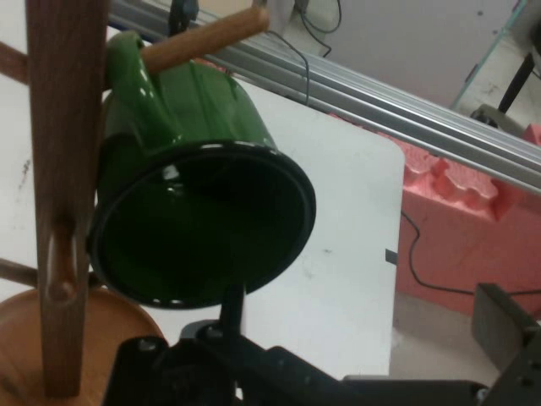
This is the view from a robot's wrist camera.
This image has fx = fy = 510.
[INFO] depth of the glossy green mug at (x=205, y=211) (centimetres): 25.1
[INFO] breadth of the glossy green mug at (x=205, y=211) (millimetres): 80
